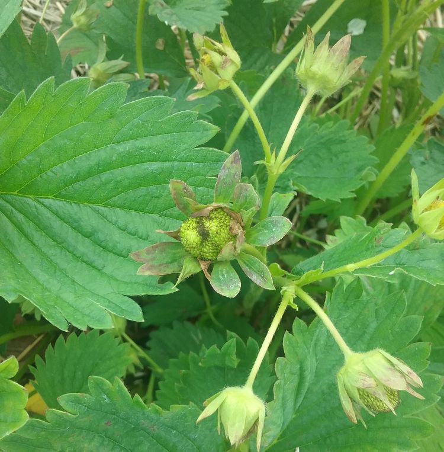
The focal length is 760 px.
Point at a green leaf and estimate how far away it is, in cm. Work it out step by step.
Location: (212, 373)
Opposite edges: (156, 392), (266, 358)
Size in the image = sqrt((266 - 156)**2 + (392 - 358)**2) = 115 px
Real size ~ 3.2 cm
Distance from the camera = focal length * real size / size in the image = 760 * 3.2 / 115 = 21.1 cm
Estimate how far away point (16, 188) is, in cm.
19.8
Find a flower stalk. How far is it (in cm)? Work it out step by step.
Location: (270, 333)
Opposite edges: (247, 387), (291, 286)
Size in the image = sqrt((291 - 247)**2 + (387 - 286)**2) = 110 px
Real size ~ 2.4 cm
Distance from the camera = focal length * real size / size in the image = 760 * 2.4 / 110 = 16.6 cm
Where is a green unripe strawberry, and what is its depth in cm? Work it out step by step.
Location: (206, 234)
Opposite edges: (185, 249), (231, 218)
Size in the image = sqrt((231 - 185)**2 + (249 - 218)**2) = 55 px
Real size ~ 1.2 cm
Distance from the camera = focal length * real size / size in the image = 760 * 1.2 / 55 = 16.6 cm
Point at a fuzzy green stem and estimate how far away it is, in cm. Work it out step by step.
Location: (282, 156)
Opposite edges: (259, 218), (308, 91)
Size in the image = sqrt((308 - 259)**2 + (218 - 91)**2) = 136 px
Real size ~ 3.2 cm
Distance from the camera = focal length * real size / size in the image = 760 * 3.2 / 136 = 17.9 cm
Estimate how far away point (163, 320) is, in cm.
27.0
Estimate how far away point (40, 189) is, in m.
0.197
